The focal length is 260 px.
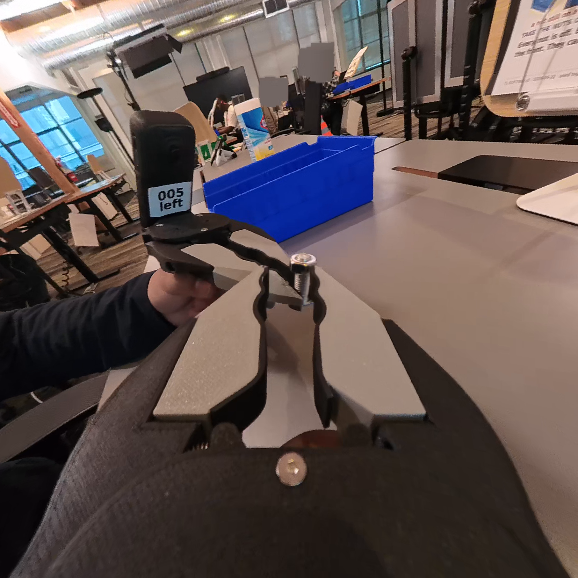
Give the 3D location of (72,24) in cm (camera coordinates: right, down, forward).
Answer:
(-337.9, -414.7, 409.7)

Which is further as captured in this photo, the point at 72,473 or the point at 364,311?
the point at 364,311

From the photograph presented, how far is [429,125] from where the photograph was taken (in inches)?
142.90

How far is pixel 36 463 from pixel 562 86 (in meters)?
0.74

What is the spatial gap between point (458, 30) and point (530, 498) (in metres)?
1.01

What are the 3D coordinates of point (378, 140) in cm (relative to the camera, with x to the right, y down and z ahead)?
(28.2, -47.0, 81.6)

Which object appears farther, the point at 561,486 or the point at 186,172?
the point at 186,172

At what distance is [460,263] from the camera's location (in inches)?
10.93

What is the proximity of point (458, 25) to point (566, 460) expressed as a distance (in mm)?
984

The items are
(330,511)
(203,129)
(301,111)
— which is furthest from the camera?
(301,111)

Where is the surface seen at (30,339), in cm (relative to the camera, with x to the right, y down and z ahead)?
(-30.3, 5.9, 30.3)

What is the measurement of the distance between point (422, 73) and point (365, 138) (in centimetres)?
72.8

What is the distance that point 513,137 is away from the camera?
235.2 centimetres

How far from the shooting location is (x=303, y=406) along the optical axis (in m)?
0.20

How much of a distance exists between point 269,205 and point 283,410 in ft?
0.98

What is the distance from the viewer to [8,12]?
3101 mm

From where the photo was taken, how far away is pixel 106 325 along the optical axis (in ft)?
0.99

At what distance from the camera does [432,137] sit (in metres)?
2.98

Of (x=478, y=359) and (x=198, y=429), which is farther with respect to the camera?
(x=478, y=359)

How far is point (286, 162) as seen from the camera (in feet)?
1.88

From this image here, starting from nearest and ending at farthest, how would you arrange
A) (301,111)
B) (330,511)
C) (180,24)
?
(330,511)
(301,111)
(180,24)

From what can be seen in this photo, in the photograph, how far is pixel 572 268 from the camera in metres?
0.23

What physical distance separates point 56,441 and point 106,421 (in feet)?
1.89
